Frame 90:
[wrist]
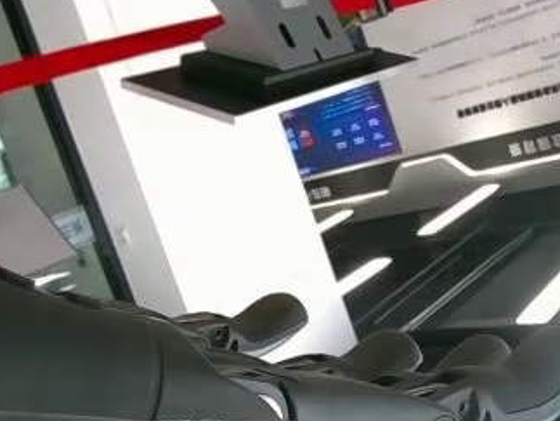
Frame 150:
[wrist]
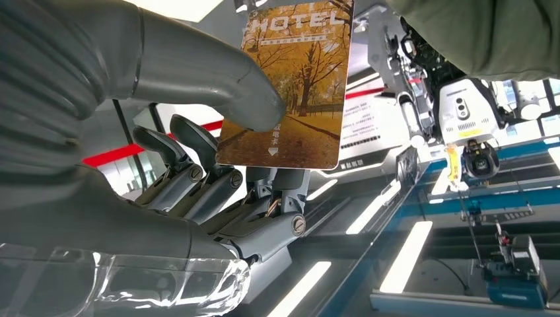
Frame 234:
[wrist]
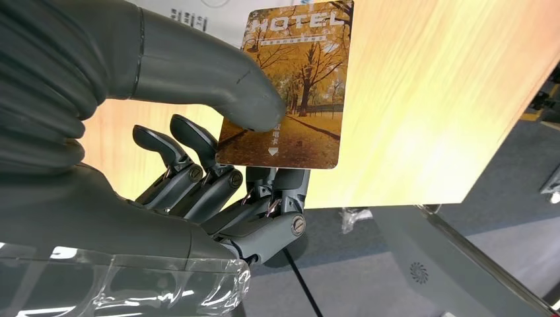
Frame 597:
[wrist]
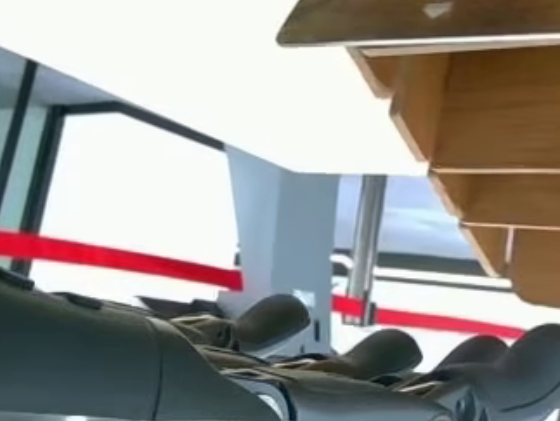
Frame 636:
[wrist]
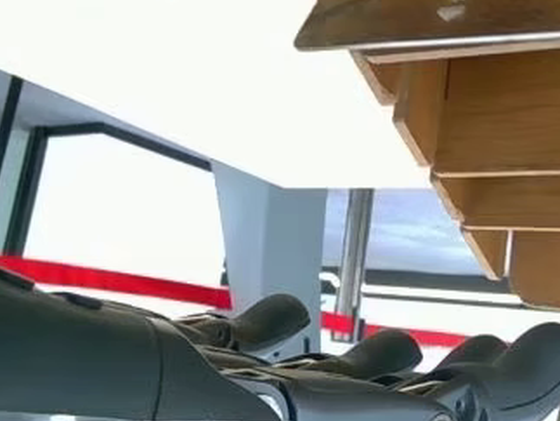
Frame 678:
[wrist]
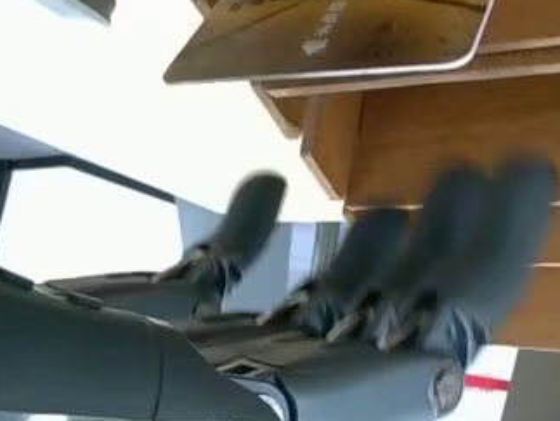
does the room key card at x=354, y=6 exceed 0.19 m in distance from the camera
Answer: nope
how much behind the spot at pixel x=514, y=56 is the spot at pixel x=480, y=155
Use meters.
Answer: 0.04 m
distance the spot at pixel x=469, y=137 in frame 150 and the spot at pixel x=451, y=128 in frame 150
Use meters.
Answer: 0.11 m
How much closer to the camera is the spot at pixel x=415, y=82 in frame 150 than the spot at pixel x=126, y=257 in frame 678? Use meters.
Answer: 2.17 m
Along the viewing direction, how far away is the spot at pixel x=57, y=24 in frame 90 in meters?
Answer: 3.56 m
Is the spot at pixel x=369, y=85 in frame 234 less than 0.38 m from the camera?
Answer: yep
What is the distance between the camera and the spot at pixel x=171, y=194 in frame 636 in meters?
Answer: 4.04 m
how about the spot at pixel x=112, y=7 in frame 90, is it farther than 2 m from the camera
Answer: yep
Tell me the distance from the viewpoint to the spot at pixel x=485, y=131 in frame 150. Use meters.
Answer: 1.61 m
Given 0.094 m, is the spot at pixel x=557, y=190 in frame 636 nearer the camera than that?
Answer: nope
